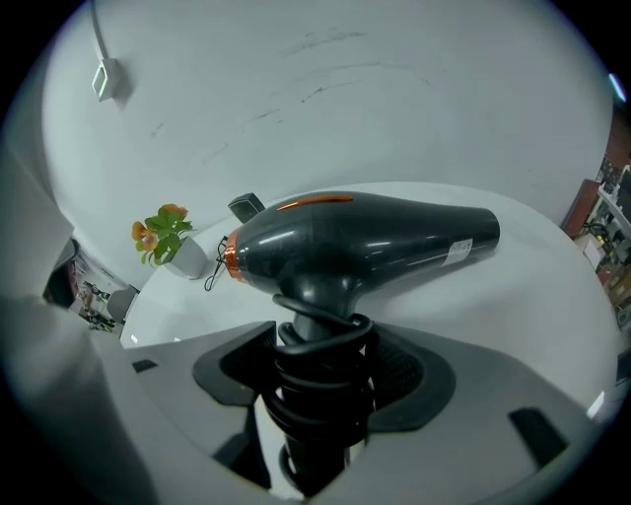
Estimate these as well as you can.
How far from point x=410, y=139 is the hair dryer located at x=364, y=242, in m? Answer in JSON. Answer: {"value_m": 0.28}
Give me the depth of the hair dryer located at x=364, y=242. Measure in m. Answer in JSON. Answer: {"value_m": 0.10}
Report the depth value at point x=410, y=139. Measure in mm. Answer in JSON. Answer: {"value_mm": 216}
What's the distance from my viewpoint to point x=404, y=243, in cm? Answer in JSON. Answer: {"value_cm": 10}
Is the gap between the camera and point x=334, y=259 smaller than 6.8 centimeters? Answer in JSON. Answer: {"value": false}
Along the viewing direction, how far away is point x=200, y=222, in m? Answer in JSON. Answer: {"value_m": 0.41}
